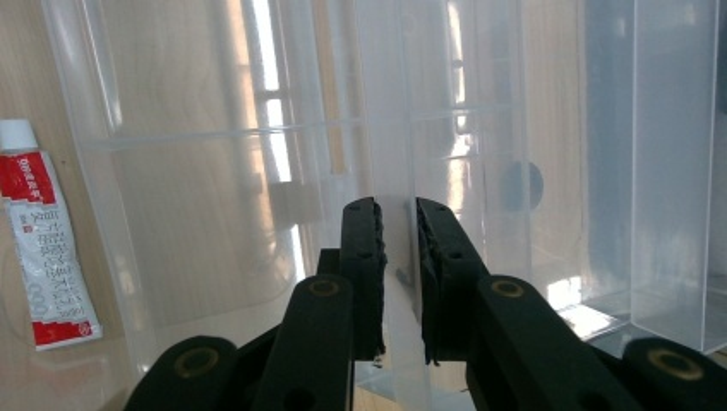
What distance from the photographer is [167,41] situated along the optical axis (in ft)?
0.72

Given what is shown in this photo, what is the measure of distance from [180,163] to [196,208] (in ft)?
0.10

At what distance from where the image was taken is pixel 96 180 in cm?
21.7

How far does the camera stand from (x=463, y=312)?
7.6 centimetres

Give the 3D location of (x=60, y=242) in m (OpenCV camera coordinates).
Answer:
(-0.172, 0.021, 0.211)

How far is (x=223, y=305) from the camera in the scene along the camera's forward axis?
0.826 feet

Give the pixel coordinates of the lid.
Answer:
[395,129]

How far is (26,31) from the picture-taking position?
20.6 cm

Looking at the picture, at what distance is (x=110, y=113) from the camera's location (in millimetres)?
216

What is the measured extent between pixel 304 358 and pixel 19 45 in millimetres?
258

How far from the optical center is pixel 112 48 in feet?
0.70

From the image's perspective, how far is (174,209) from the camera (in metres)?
0.23

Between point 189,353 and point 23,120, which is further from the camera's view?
point 23,120

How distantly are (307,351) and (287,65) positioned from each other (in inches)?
8.54

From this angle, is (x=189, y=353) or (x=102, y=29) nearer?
(x=189, y=353)

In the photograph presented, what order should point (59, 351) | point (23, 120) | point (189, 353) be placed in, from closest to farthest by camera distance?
point (189, 353)
point (23, 120)
point (59, 351)

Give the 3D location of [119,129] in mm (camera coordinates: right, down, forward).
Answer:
(-144, -45, 218)

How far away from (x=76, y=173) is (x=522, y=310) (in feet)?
0.81
